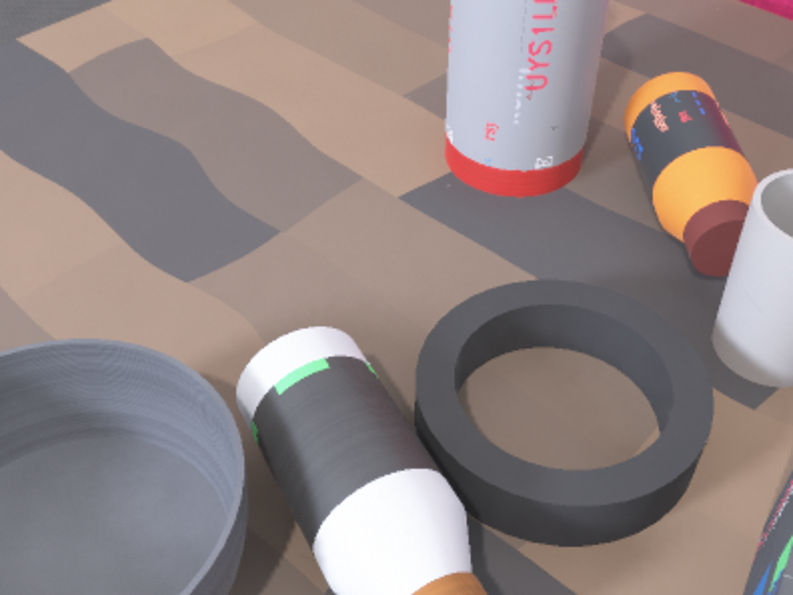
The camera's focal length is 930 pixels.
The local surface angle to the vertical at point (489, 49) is 0°.
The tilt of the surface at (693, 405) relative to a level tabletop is 0°.
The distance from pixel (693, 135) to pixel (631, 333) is 107 mm.
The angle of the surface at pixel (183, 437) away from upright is 17°.
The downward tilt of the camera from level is 44°.
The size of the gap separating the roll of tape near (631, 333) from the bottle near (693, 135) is 43 mm.
